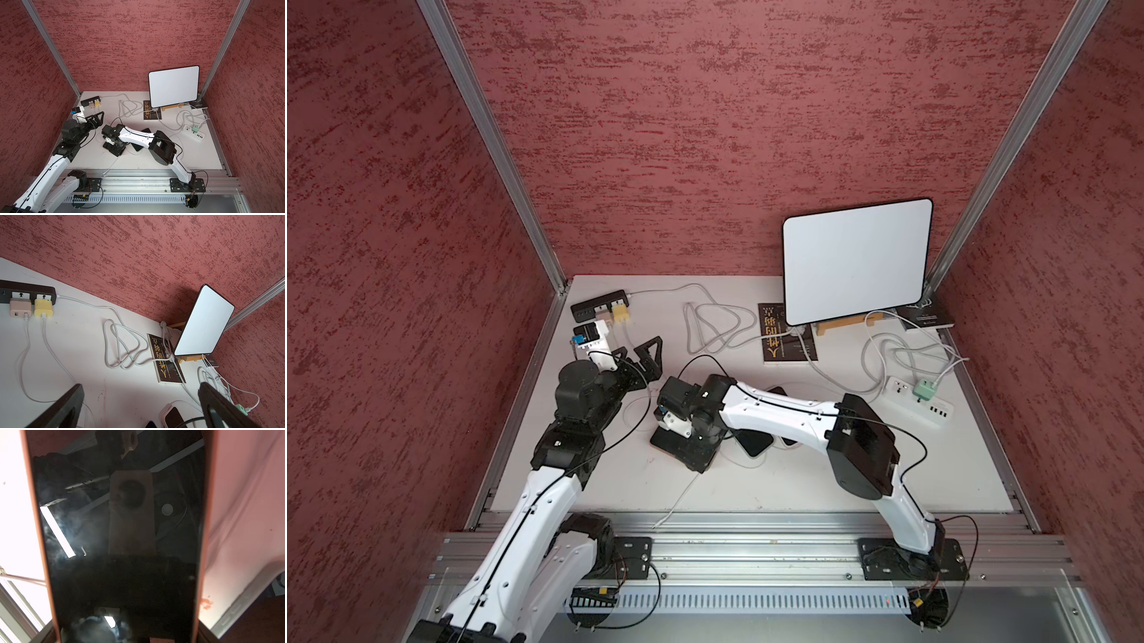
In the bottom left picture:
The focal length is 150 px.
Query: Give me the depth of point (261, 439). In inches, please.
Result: 4.0 inches
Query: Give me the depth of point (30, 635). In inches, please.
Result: 5.8 inches
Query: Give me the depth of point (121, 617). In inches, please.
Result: 2.7 inches
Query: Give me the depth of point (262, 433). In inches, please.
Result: 4.0 inches
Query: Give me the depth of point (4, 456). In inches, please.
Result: 3.7 inches
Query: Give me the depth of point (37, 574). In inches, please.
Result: 4.9 inches
